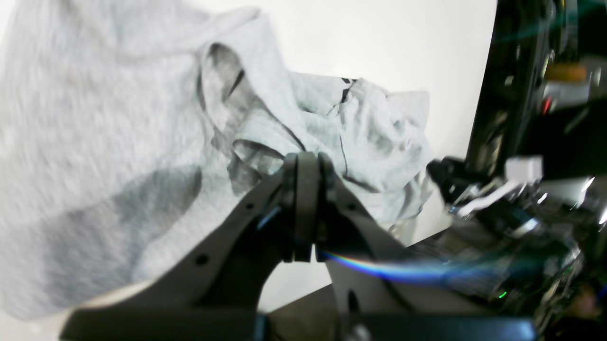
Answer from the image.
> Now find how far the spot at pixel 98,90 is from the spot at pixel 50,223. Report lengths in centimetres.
8.3
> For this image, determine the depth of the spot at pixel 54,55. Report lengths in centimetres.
13.9
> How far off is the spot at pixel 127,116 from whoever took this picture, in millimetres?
165
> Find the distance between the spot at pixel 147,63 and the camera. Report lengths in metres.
0.164
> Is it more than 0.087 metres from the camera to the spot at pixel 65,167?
Yes.
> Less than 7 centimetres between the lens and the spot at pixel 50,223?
No.
